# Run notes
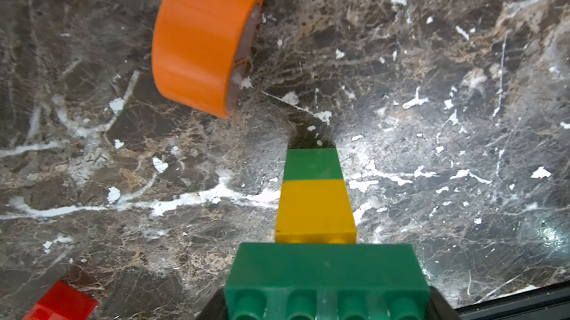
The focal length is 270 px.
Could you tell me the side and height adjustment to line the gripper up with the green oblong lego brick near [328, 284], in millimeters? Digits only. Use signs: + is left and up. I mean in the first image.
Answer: -1, +19
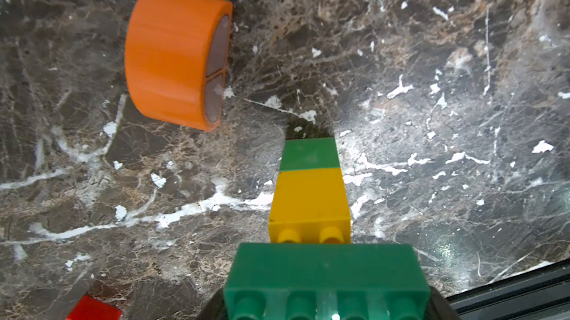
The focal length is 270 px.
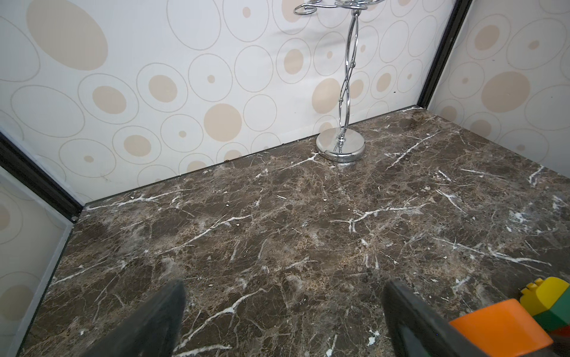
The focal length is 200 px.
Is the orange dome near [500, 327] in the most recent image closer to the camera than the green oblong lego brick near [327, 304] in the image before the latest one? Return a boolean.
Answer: False
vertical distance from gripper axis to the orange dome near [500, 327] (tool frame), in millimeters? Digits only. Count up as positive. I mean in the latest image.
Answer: -96
